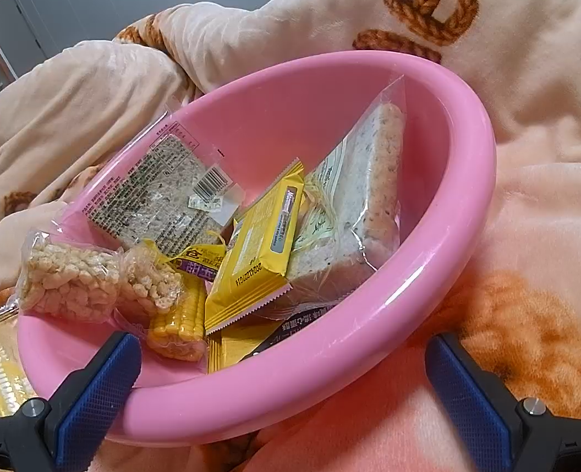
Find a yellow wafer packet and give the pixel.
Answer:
(259, 250)

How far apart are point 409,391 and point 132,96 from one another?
38.9 cm

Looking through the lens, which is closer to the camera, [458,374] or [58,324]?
[458,374]

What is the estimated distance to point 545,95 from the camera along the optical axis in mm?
135

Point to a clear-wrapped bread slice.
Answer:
(365, 194)

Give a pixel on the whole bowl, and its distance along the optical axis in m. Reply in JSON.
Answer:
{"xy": [441, 272], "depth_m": 0.074}

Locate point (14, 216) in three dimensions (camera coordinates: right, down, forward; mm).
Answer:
(-226, -18, 212)

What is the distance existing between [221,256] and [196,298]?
43 mm

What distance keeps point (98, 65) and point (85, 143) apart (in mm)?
99

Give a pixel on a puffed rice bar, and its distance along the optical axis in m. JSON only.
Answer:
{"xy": [73, 278], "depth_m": 0.129}

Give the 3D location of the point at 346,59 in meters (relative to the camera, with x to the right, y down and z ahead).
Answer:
(0.037, -0.114, 0.196)

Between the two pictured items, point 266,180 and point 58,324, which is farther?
point 266,180

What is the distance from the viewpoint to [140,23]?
1.426 ft

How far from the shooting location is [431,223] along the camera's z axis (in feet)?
0.258

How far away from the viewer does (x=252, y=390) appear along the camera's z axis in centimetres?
7.1

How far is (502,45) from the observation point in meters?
0.145

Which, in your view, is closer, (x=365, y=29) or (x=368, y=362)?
(x=368, y=362)

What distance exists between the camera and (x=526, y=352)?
0.228 feet

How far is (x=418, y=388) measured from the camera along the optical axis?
8.6 cm

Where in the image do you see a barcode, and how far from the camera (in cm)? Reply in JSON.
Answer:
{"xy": [210, 185], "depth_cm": 25.8}

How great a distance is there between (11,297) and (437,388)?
0.812 feet

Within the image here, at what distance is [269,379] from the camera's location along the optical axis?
7.1 cm
